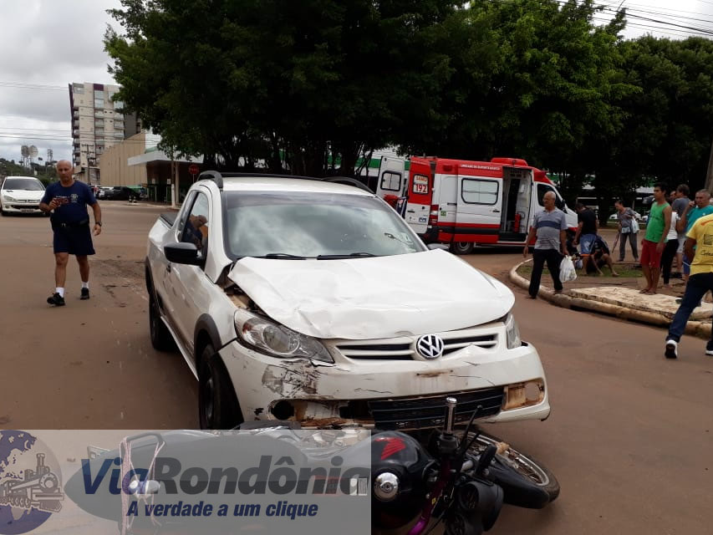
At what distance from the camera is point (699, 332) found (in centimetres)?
755

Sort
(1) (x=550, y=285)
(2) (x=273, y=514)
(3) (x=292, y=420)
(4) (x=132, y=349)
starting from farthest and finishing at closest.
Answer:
(1) (x=550, y=285), (4) (x=132, y=349), (3) (x=292, y=420), (2) (x=273, y=514)

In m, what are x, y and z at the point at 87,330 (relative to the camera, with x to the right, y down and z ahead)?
(-2.83, 0.66, 6.63)

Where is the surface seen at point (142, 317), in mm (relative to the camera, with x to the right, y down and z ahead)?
(-2533, 589, 7460)

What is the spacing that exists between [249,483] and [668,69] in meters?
32.6

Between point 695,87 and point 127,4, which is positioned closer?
point 127,4

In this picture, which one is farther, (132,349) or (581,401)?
(132,349)

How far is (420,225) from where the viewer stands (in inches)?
658

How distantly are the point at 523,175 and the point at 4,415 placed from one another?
16.1 metres

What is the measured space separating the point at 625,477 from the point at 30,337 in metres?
5.46

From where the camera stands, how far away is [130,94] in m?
28.8

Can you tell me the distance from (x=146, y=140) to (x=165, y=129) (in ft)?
130

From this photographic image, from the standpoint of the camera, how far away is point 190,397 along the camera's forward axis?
4.62 m

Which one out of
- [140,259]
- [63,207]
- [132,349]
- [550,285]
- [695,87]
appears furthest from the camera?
[695,87]

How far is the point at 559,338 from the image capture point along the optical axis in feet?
23.4

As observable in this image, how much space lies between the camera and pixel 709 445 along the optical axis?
411cm

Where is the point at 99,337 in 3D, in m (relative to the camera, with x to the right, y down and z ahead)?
(-2.60, 0.71, 6.36)

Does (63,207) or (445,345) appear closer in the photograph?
(445,345)

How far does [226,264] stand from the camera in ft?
12.4

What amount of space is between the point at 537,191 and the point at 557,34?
9673 millimetres

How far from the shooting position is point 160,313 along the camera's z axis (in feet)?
18.4

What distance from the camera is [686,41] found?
106 ft

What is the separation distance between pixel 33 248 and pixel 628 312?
39.0 feet
